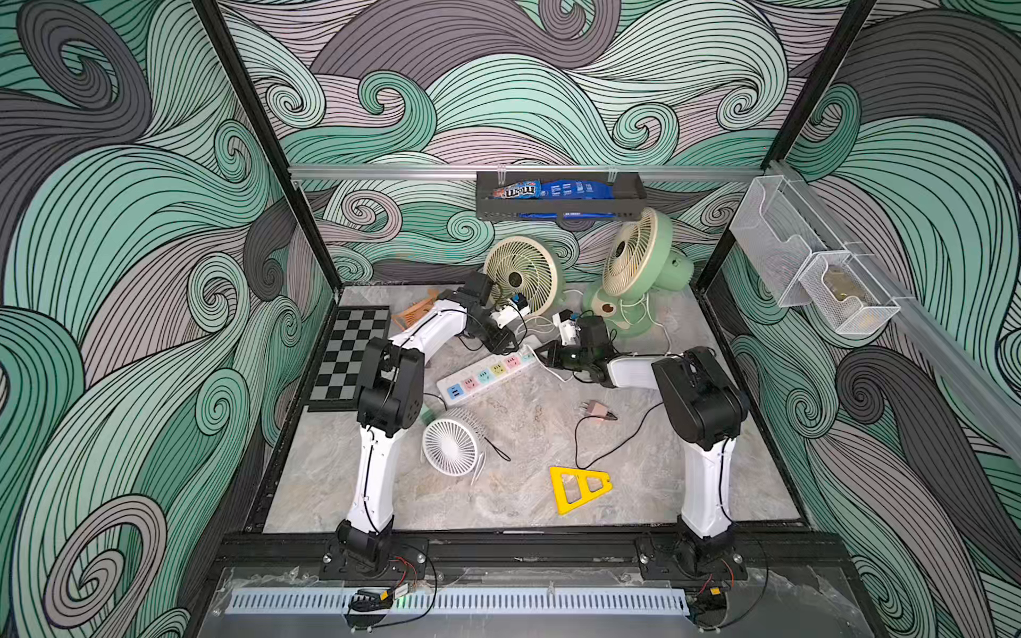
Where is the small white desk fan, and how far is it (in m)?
(452, 442), 0.798 m
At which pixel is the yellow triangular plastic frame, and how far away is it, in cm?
(563, 505), 80.7 cm
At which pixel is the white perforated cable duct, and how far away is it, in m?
(326, 601), 0.709 m
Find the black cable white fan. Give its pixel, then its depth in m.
(453, 440), 0.796 m
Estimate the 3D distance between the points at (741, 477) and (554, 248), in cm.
73.9
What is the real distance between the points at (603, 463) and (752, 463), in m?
0.335
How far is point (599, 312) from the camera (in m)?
1.120
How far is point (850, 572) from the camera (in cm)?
73.3
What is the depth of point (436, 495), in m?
0.827
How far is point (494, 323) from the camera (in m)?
0.893
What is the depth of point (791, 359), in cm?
90.8
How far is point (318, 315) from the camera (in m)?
1.173
